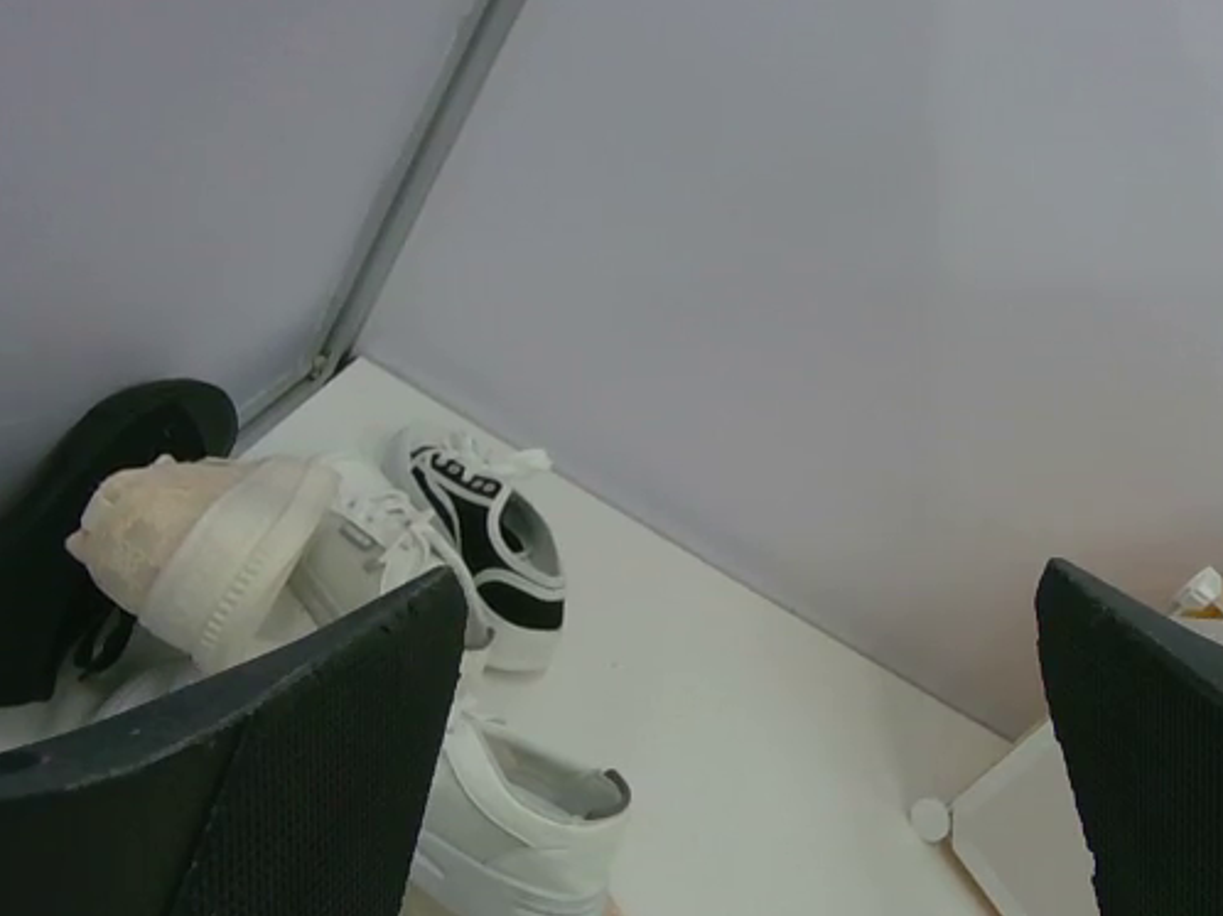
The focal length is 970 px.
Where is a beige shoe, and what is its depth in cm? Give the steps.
Position in the image: (190, 546)
Opposite edges: (105, 482), (284, 580)
Size in pixels = √((284 - 105)² + (580 - 482)²) = 204 px
Actual size ≈ 8.8 cm
Distance from the camera = focal length × actual size / size in pixels = 970 × 8.8 / 204 = 41.8 cm
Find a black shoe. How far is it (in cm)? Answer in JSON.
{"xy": [33, 612], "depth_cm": 46.6}
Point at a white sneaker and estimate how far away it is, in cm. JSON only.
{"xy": [524, 826], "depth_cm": 45.3}
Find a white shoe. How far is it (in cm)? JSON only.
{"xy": [376, 539], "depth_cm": 63.4}
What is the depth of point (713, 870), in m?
0.670
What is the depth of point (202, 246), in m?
0.573
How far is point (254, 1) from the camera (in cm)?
46.5
